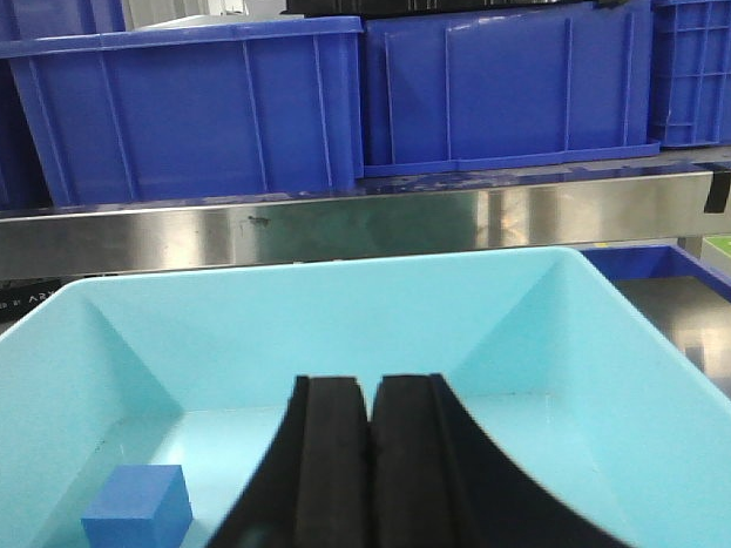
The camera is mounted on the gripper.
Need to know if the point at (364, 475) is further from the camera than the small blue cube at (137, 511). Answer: no
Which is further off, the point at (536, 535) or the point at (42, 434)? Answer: the point at (42, 434)
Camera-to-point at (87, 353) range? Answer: 37 cm
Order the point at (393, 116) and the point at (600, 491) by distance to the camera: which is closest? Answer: the point at (600, 491)
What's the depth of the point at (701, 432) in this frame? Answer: 23 cm
